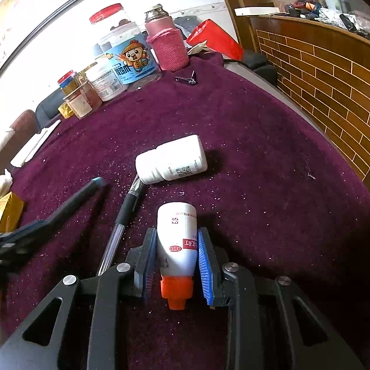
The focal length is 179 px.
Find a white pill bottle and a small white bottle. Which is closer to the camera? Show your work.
White pill bottle: at (173, 163), depth: about 14.6 cm
Small white bottle: at (177, 239), depth: about 10.5 cm
Compare the depths: 10.5 < 14.6
Closer: small white bottle
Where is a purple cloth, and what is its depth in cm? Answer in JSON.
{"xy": [260, 165], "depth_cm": 13.6}
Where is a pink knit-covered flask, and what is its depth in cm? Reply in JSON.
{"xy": [167, 44], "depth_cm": 30.6}
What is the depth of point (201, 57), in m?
0.33
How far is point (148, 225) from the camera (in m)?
0.15
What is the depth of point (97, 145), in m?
0.27
